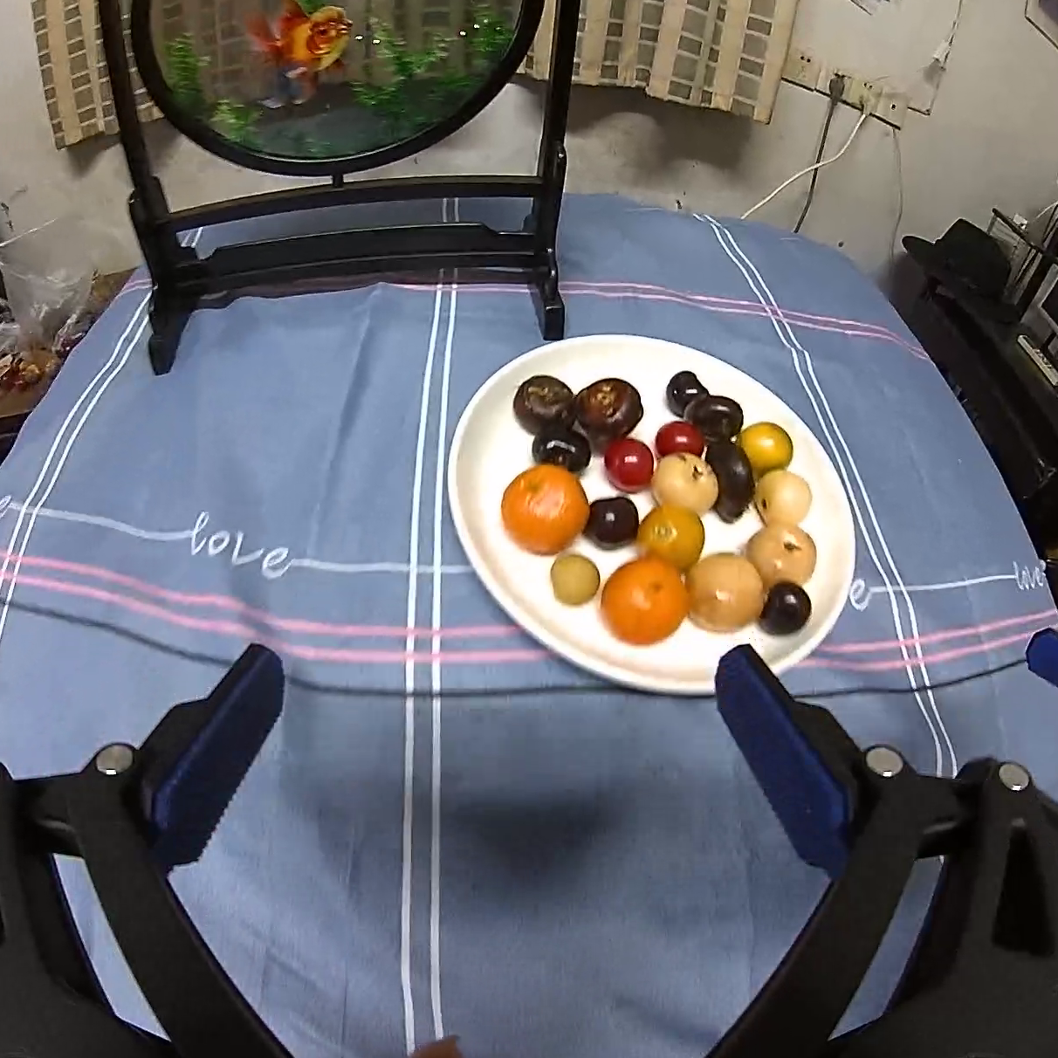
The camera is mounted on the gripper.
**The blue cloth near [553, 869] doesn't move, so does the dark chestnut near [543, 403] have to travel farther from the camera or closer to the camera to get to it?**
closer

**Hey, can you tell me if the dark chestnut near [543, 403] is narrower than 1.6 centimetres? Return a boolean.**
false

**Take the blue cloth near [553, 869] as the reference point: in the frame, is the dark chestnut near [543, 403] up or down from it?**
up

